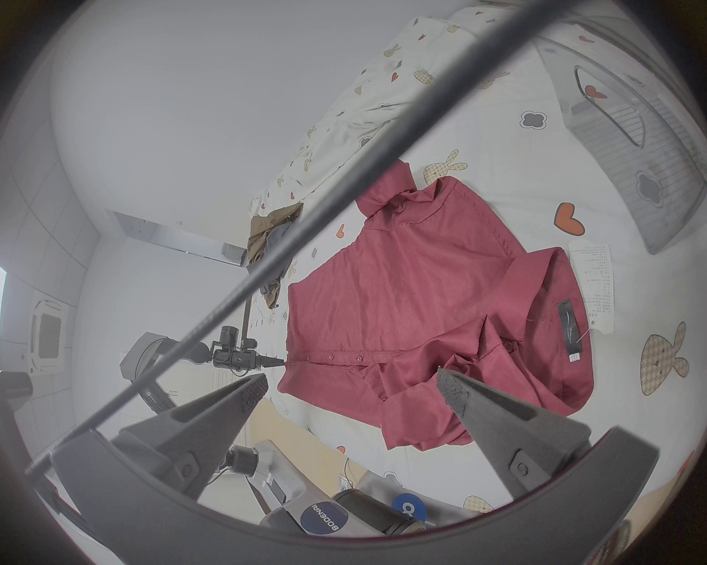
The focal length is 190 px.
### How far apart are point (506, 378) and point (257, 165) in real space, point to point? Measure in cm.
My estimate is 159.5 cm.

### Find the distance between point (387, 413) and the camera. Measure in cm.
I'd say 21.3 cm.

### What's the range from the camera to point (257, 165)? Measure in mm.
Looks like 1146 mm.

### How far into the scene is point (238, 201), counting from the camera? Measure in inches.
Close to 58.3 in.

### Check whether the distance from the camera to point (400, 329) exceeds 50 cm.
no

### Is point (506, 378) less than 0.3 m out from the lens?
yes

